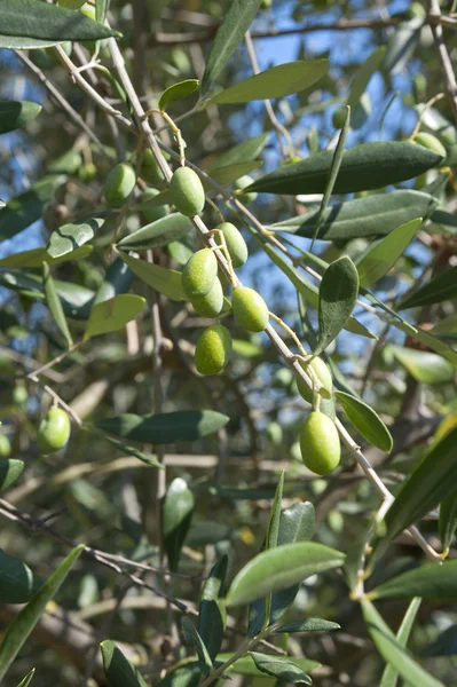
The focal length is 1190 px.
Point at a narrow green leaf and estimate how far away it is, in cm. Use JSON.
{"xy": [352, 168], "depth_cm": 41.4}
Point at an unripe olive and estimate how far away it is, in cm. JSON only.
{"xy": [320, 443], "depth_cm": 33.2}
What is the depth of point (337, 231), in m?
0.440
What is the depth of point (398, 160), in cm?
40.7
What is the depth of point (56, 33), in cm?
35.4
